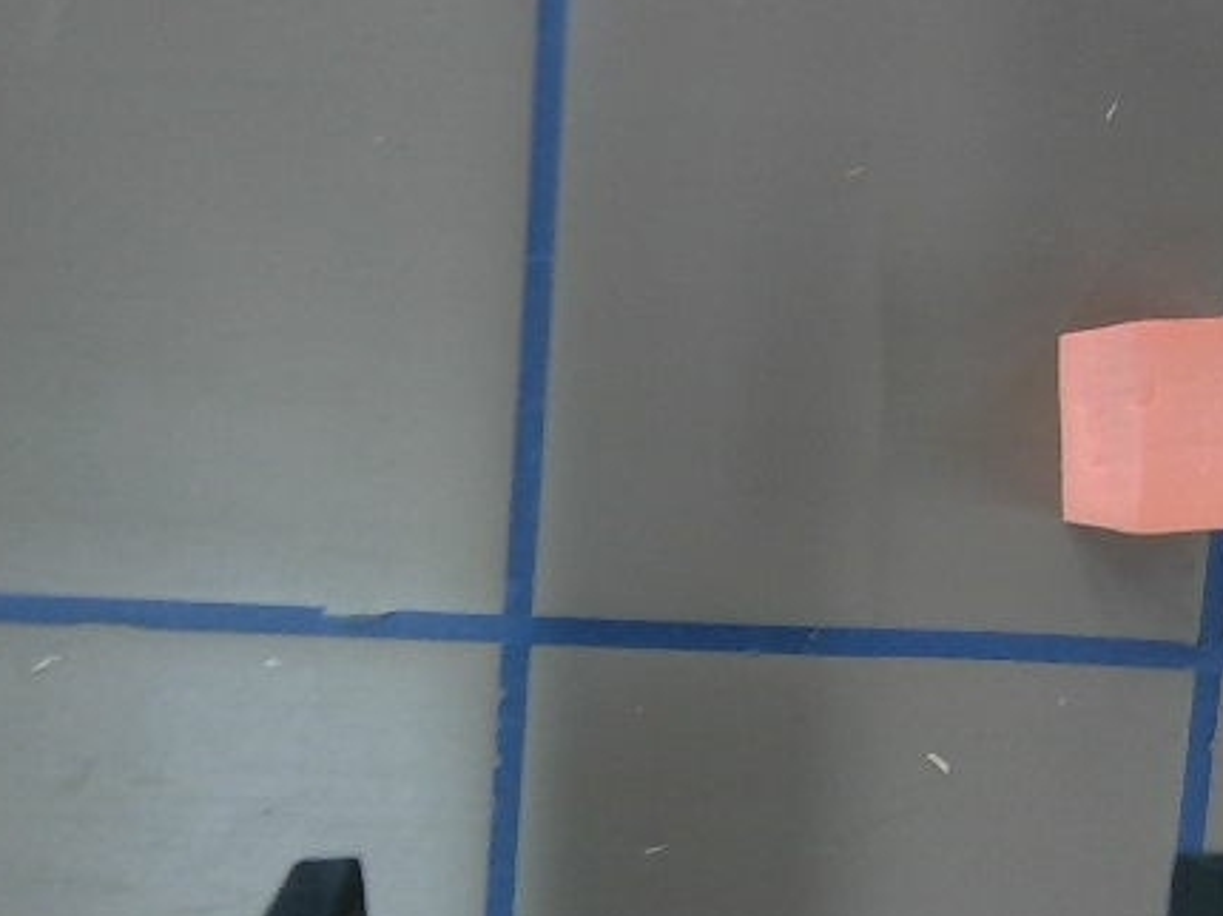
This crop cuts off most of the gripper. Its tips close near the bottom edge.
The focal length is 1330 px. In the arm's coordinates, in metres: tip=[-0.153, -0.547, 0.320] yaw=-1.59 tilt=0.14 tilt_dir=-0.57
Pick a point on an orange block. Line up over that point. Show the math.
Orange block: at (1193, 413)
Going straight down, the gripper lands at: (661, 606)
Offset right in the picture ≈ 0.155 m
Offset up in the picture ≈ 0.060 m
Picture right, in the arm's axes = (cos(yaw), sin(yaw)) = (cos(-1.59), sin(-1.59)) = (-0.019, -1.000)
Picture up, in the arm's axes = (-sin(yaw), cos(yaw)) = (1.000, -0.019)
Move = offset right × picture right + offset up × picture up = 0.155 × (-0.019, -1.000) + 0.060 × (1.000, -0.019) = (0.057, -0.156) m
Target = tip + move = (-0.153, -0.547) + (0.057, -0.156) = (-0.096, -0.703) m
Length of the move = √(0.057² + (-0.156)²) = 0.166 m
Lined up to begin with (within 0.02 m)? 0.166 ≥ 0.02, so no
